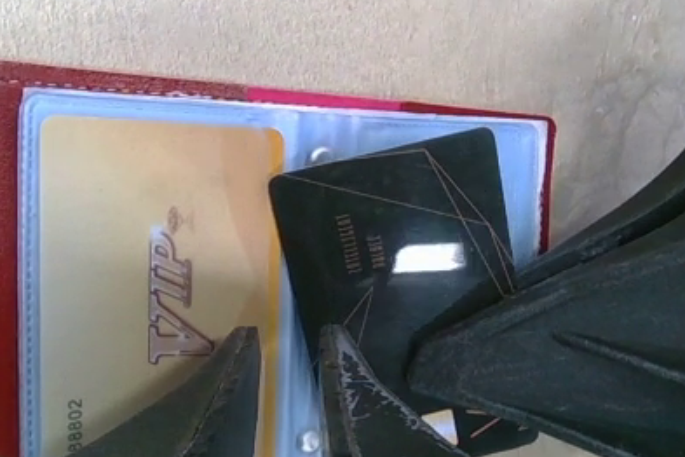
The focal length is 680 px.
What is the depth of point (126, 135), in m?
0.14
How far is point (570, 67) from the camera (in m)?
0.21
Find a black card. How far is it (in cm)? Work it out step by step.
Location: (396, 246)
Opposite edges: (299, 306), (509, 258)
Size in pixels = sqrt((509 - 299)**2 + (306 - 258)**2) = 215 px
Actual size ~ 5.6 cm
Depth = focal length * actual size / size in pixels = 680 * 5.6 / 215 = 17.7 cm
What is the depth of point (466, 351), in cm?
16.2
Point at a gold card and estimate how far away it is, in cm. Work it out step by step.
Location: (161, 252)
Opposite edges: (39, 297), (278, 303)
Size in pixels = sqrt((278 - 39)**2 + (303 - 297)**2) = 239 px
Actual size ~ 5.2 cm
Depth = focal length * actual size / size in pixels = 680 * 5.2 / 239 = 14.8 cm
